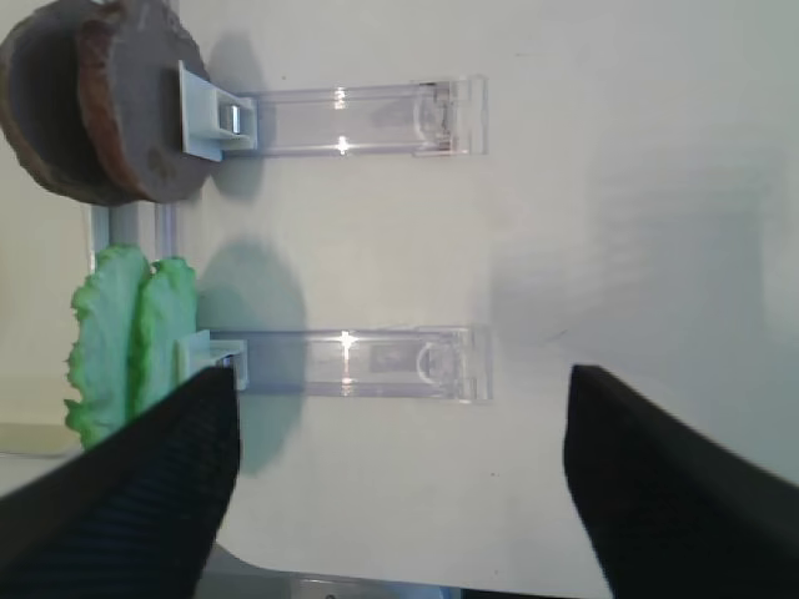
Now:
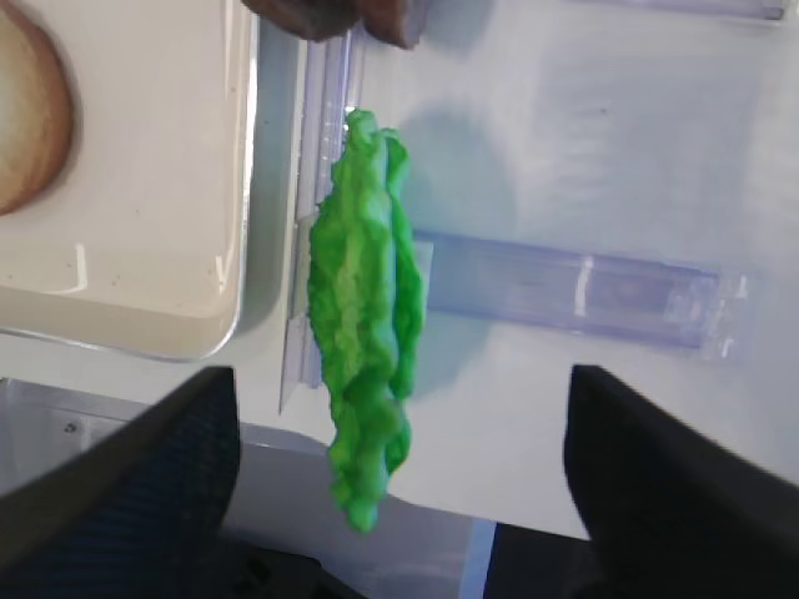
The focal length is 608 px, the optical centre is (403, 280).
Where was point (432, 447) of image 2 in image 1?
[268, 512]
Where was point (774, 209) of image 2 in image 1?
[482, 283]
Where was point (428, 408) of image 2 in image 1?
[261, 478]
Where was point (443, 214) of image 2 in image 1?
[251, 316]
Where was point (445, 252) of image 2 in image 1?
[253, 345]
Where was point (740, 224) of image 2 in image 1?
[461, 297]
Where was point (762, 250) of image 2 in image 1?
[481, 315]
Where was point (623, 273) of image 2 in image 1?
[387, 346]
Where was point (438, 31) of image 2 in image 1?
[230, 190]
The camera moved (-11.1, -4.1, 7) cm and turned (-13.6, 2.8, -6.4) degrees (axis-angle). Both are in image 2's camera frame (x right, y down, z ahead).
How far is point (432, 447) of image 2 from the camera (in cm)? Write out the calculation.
Same point in image 1: (268, 512)
Lens distortion: small
Without the rotation = (268, 512) rotated by (13.6, -2.8, 6.4) degrees = (229, 343)
Shift in x = 229 − 432 = -203 px
Pixels from centre = 229 − 403 = -174 px
Depth = (focal length × move right − pixels from centre × move ahead) ÷ shift = (608 × (-11.1) − (-174) × 7) ÷ (-203) = (-6748.8 − (-1218)) ÷ (-203) = -5530.8 ÷ (-203) = 27.2 cm
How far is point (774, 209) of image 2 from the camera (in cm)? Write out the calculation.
Same point in image 1: (482, 283)
Lens distortion: small
Without the rotation = (482, 283) rotated by (13.6, -2.8, 6.4) degrees = (461, 144)
Shift in x = 461 − 774 = -313 px
Pixels from centre = 461 − 403 = 58 px
Depth = (focal length × move right − pixels from centre × move ahead) ÷ shift = (608 × (-11.1) − 58 × 7) ÷ (-313) = (-6748.8 − 406) ÷ (-313) = -7154.8 ÷ (-313) = 22.9 cm
